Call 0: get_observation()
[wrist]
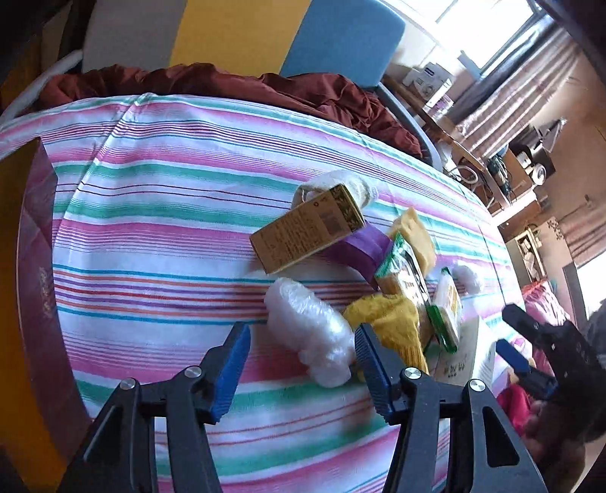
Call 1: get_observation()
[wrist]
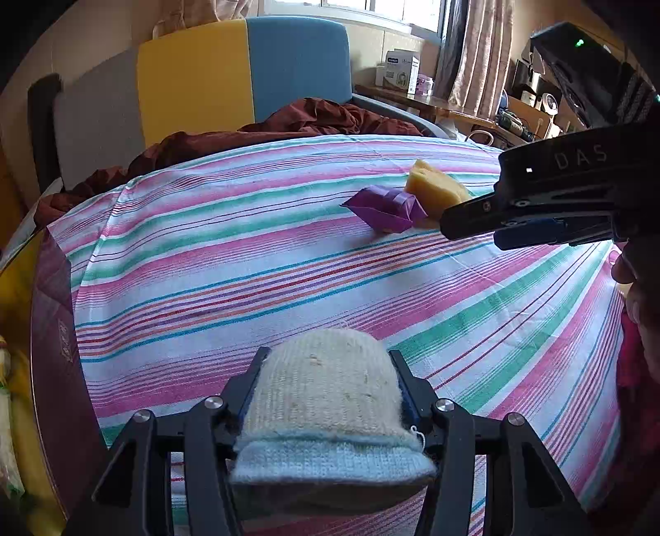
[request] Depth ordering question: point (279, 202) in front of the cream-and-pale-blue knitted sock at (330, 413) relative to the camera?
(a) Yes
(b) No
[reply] b
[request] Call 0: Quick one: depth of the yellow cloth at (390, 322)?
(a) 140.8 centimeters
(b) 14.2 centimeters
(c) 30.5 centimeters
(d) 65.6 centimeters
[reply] b
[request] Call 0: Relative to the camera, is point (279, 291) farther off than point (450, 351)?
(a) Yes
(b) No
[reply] b
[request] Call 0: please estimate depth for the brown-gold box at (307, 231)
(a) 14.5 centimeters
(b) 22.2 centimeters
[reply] a
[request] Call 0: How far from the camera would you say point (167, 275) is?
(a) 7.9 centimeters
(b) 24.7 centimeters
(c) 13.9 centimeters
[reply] c
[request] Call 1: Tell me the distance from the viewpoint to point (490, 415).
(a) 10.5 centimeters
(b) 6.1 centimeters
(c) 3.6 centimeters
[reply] a
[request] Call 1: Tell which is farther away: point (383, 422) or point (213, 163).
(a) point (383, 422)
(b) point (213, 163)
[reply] b
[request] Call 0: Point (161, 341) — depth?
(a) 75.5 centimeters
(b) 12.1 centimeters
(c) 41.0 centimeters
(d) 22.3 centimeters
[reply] b
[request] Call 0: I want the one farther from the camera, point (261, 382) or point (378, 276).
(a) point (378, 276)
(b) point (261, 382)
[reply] a
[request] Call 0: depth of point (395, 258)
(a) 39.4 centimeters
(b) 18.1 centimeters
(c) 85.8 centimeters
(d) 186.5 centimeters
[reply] b
